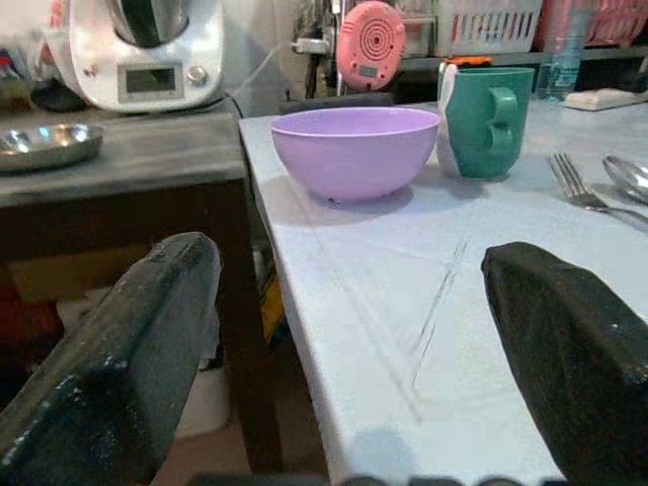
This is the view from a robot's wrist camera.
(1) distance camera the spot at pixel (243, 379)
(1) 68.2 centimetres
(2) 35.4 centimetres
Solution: (1)
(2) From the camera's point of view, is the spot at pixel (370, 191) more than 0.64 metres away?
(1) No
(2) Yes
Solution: (1)
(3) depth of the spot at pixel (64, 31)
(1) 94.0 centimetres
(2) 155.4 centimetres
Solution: (1)
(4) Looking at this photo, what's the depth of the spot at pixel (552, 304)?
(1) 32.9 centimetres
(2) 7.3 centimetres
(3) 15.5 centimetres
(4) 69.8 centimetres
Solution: (2)
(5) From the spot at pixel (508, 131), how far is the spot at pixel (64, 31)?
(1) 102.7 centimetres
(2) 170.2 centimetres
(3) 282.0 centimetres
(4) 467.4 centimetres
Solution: (1)
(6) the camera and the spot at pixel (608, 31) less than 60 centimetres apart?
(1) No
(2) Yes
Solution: (1)
